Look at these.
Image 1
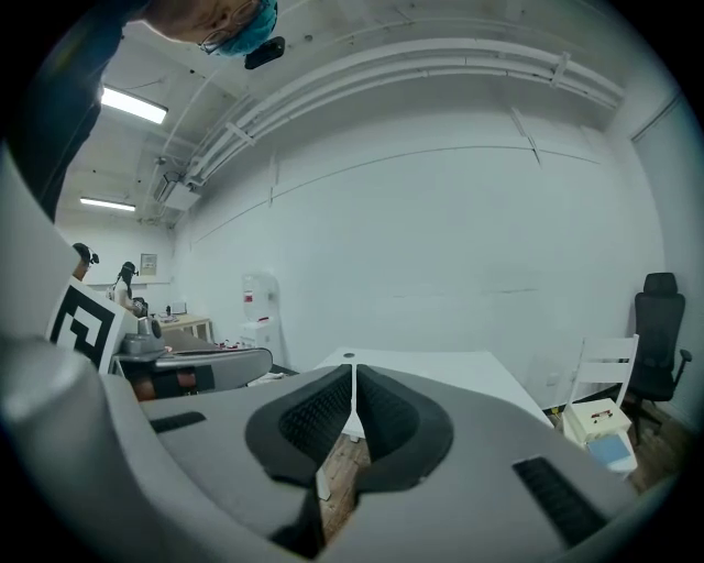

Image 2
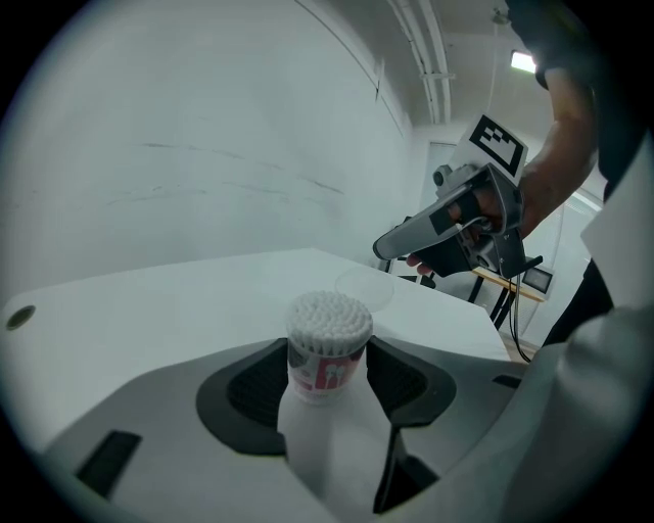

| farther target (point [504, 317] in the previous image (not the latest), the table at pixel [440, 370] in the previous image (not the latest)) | point [504, 317] in the previous image (not the latest) |
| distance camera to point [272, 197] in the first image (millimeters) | 1565 |
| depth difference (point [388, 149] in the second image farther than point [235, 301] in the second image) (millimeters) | 1113 |
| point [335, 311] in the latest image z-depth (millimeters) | 84 |
